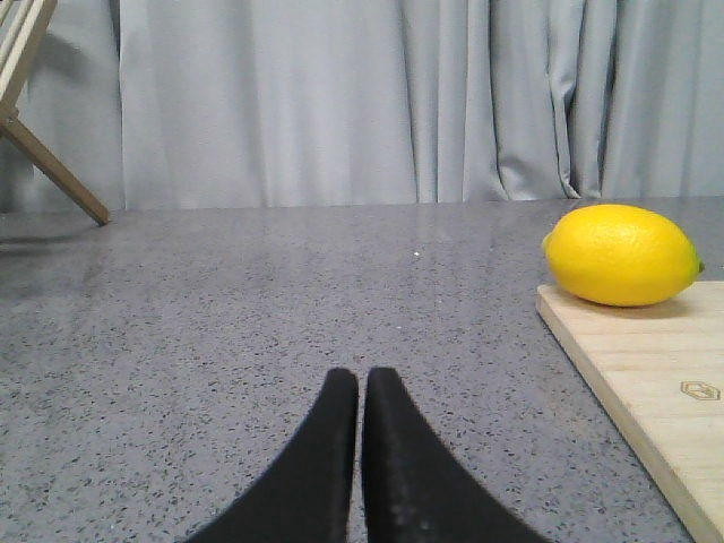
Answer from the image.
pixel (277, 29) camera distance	26.3 in.
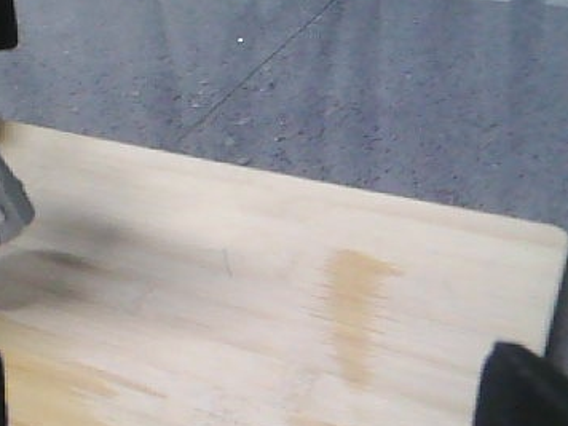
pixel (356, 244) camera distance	12.9 in.
